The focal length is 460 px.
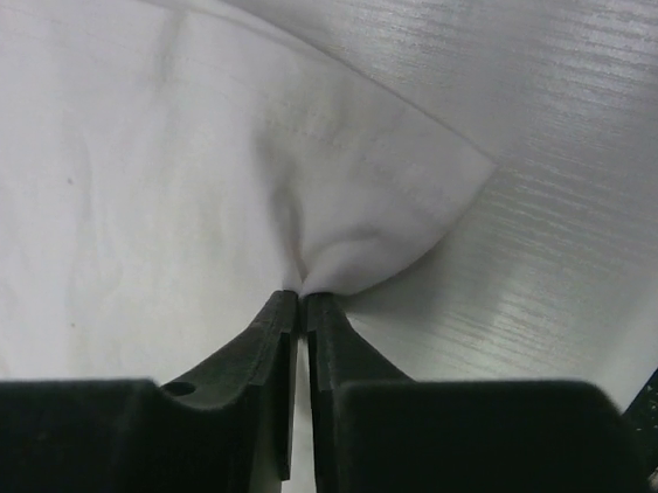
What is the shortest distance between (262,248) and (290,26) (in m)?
0.066

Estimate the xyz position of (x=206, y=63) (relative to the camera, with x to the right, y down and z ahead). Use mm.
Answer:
(-35, -53, 131)

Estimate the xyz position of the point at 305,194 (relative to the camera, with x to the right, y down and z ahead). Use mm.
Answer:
(-7, -16, 137)

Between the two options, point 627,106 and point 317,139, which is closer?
point 627,106

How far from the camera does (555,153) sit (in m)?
0.114

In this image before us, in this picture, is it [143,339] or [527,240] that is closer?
[527,240]

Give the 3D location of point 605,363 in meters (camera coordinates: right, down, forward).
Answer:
(0.079, 0.034, 0.131)

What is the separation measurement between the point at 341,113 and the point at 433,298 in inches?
2.36

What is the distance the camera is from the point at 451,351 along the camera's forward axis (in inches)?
5.61

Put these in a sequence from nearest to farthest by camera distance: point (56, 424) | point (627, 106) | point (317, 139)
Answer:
point (56, 424), point (627, 106), point (317, 139)

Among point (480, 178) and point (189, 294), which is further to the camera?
point (189, 294)

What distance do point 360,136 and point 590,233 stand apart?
2.57 inches

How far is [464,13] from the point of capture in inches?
4.26

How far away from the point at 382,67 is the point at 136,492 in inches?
4.32

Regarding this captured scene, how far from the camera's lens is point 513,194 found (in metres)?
0.120

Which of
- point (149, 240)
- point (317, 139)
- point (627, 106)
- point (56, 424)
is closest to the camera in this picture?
point (56, 424)

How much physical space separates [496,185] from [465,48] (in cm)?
3.5

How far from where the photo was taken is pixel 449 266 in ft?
0.436

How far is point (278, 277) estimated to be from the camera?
0.494ft

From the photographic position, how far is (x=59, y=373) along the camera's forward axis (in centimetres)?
20.4

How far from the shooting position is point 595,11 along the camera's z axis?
101mm

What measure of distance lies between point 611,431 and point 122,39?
152 millimetres

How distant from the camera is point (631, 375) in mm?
130
